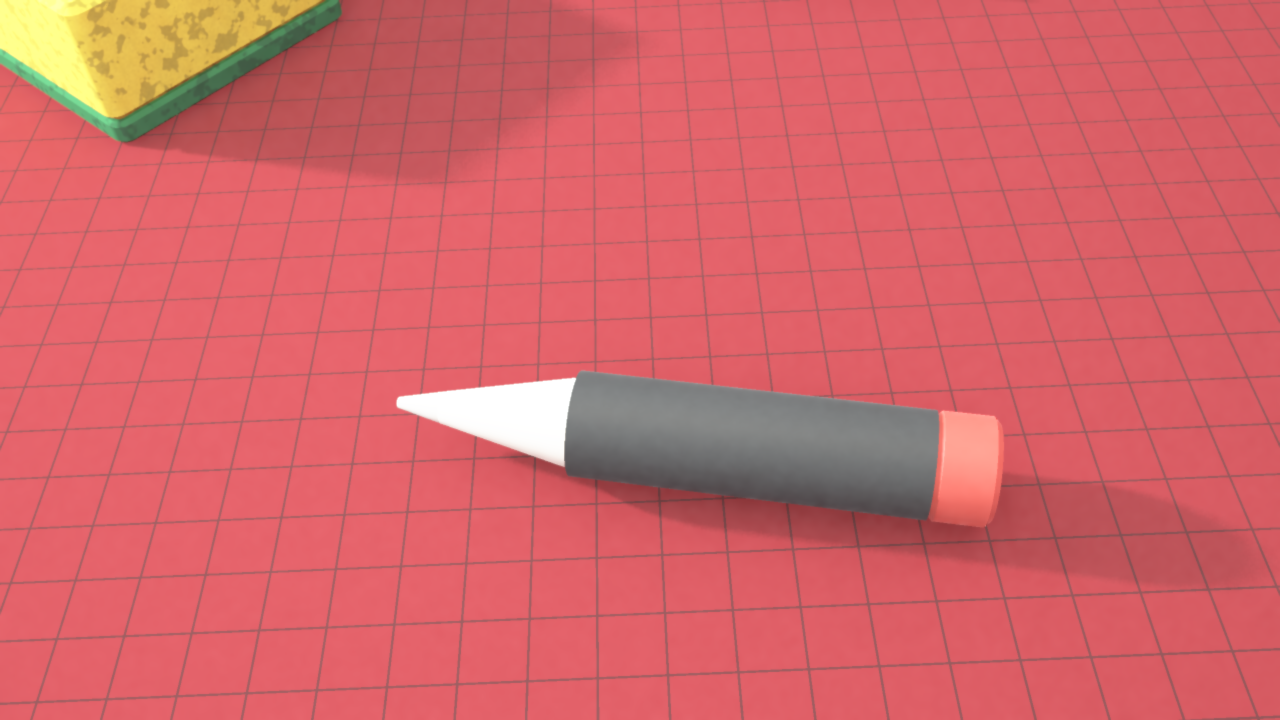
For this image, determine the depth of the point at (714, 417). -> approx. 0.203 m
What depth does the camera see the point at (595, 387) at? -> approx. 0.208 m
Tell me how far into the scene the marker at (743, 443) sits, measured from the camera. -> approx. 0.201 m
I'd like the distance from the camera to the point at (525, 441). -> approx. 0.211 m
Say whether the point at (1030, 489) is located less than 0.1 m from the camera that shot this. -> no
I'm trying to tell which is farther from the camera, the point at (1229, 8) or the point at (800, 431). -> the point at (1229, 8)
